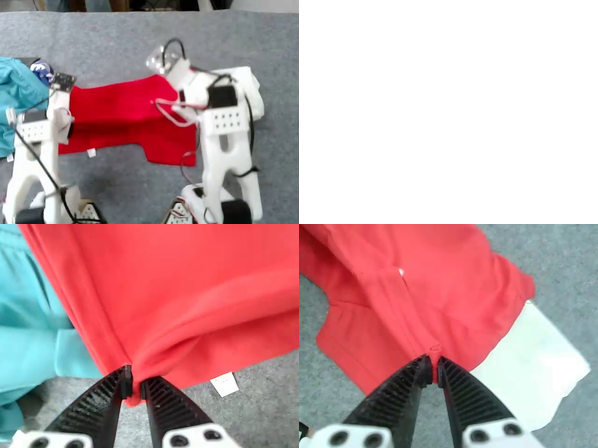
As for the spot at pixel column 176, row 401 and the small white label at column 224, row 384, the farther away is the small white label at column 224, row 384.
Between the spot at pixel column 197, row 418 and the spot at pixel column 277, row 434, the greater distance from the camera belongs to the spot at pixel column 277, row 434.
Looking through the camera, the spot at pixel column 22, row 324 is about one hundred fifty-two millimetres away.
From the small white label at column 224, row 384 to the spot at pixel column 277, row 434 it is fifty-nine millimetres.
